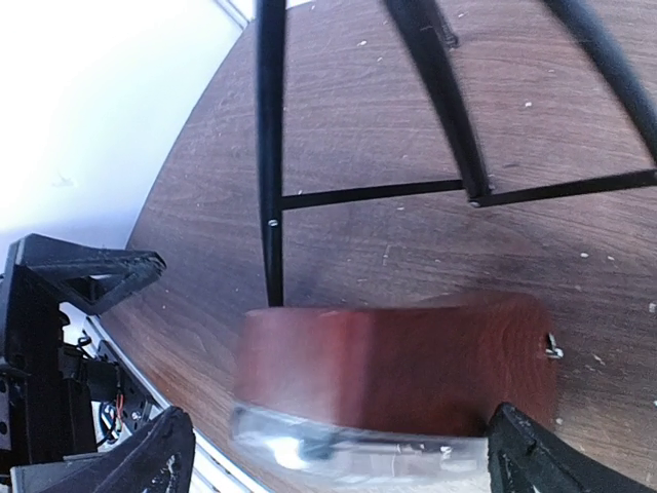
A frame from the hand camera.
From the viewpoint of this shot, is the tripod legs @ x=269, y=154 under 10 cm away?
no
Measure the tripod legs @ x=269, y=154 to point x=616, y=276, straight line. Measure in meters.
roughly 0.244 m
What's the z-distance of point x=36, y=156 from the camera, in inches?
roughly 16.9 in
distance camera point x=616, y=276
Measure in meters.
roughly 0.192 m
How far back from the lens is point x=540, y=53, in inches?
roughly 11.1 in
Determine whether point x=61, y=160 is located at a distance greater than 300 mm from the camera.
yes
